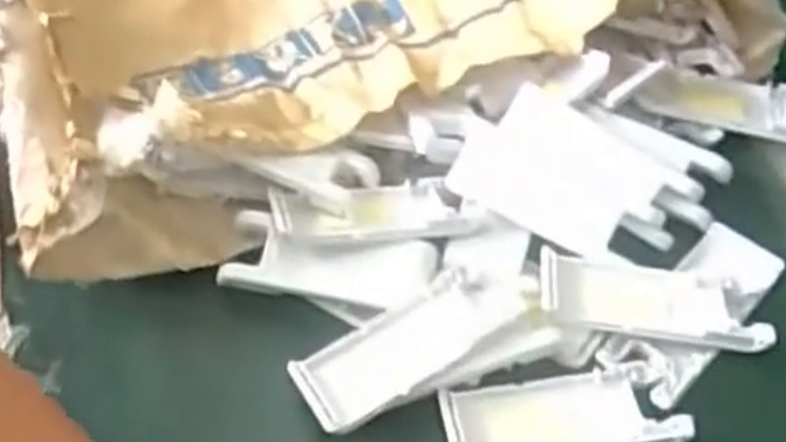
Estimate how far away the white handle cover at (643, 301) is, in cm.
47.3
